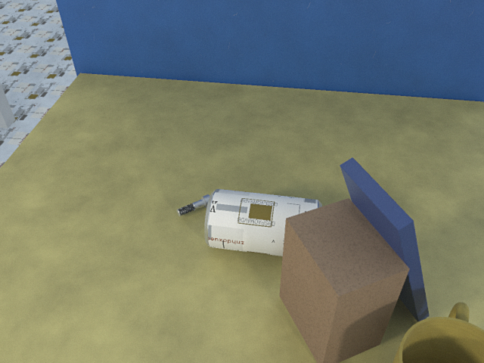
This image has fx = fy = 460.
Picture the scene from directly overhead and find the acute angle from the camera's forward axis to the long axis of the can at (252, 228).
80°
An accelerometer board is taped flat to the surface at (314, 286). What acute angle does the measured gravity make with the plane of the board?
0°
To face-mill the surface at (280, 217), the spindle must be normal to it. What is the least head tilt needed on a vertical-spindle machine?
27°
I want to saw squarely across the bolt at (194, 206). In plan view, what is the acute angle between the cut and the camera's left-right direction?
59°
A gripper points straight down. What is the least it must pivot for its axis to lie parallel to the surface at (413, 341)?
1°
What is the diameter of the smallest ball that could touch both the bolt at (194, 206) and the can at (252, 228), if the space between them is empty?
23 millimetres
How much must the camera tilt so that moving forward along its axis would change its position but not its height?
42°
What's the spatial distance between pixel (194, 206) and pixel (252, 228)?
110 millimetres
